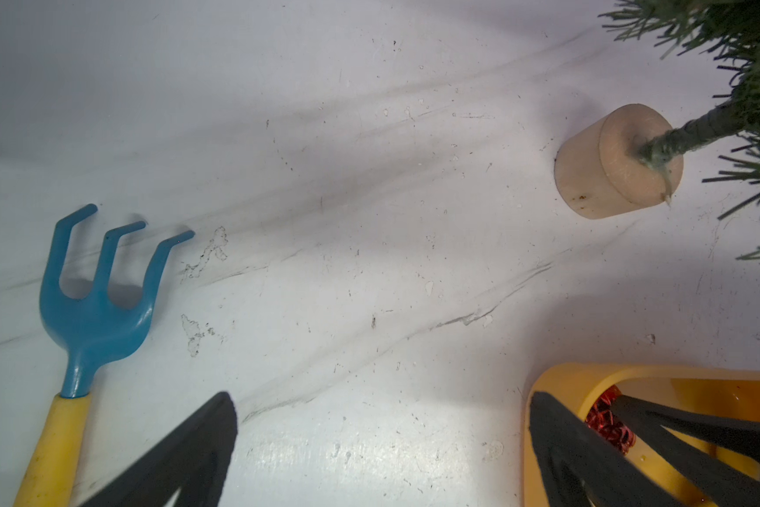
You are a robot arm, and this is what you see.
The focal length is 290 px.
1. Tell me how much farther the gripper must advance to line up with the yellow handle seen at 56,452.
4.3 centimetres
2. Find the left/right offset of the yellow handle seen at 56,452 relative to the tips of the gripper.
left by 20.2 centimetres
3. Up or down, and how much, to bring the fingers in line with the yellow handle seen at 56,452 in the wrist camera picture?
down by 10.0 centimetres
